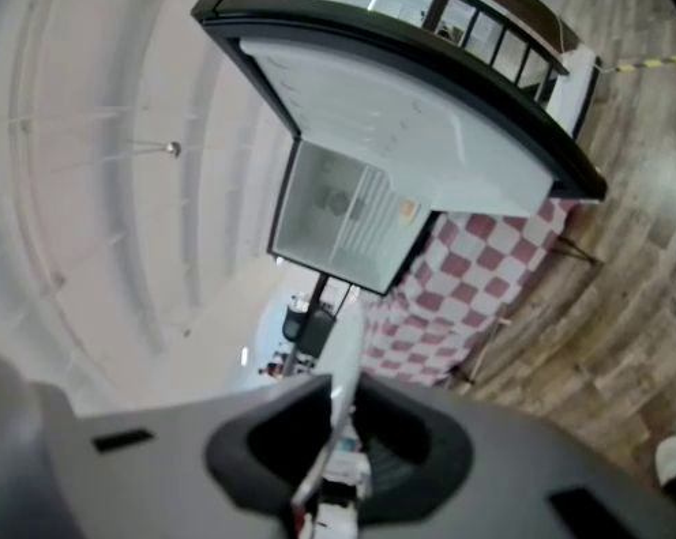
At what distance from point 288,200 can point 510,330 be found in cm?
119.8

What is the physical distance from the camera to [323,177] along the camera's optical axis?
73.2 centimetres

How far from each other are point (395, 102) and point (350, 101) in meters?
0.07

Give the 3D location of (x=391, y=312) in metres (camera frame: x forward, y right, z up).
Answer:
(0.679, 0.184, -0.146)

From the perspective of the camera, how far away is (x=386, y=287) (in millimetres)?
697

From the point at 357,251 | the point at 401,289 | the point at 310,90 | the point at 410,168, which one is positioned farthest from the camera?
the point at 357,251

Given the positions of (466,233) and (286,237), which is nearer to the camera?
(466,233)

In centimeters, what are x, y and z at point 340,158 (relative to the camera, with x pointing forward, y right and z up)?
(69.1, 0.8, 40.1)

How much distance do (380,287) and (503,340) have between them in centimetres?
80.1

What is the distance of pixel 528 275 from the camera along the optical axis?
496 millimetres

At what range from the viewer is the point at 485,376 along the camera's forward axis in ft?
2.90

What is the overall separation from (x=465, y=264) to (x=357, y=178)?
18.63 inches

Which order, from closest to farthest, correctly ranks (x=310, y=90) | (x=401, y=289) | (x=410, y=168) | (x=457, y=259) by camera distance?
(x=310, y=90) < (x=410, y=168) < (x=457, y=259) < (x=401, y=289)

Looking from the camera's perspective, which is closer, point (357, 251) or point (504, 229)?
point (504, 229)

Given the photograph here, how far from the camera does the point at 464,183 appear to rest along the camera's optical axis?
32.5 centimetres

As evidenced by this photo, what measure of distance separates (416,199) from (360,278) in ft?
1.10

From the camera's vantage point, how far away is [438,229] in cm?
56.3

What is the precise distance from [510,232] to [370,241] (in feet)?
1.67

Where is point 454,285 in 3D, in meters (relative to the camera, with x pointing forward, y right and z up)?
(0.546, 0.337, -0.044)

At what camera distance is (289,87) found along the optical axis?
0.23 meters

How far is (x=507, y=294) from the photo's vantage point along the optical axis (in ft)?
1.76

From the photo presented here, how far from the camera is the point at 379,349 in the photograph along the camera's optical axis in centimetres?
72.3
